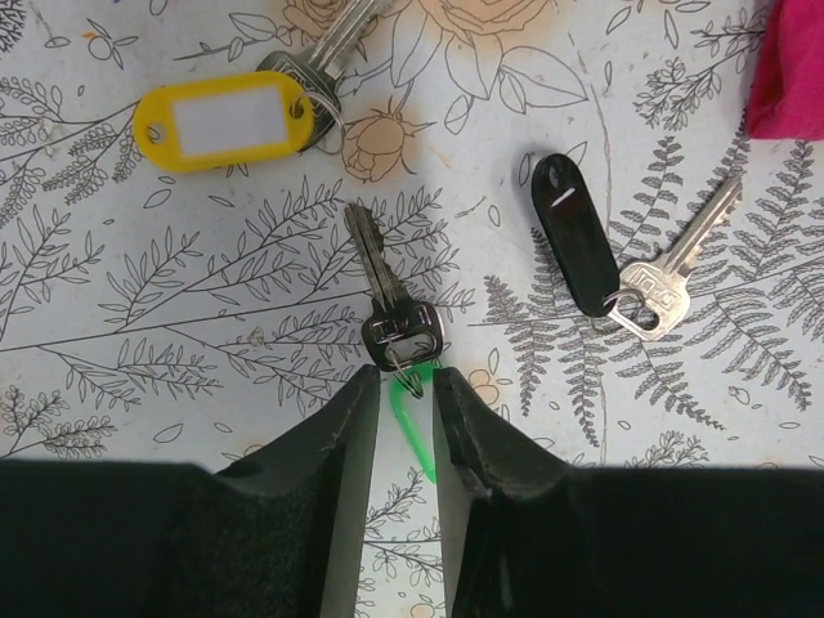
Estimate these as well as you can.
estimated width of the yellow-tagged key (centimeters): 2
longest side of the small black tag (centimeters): 5
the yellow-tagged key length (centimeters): 5
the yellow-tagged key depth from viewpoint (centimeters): 13
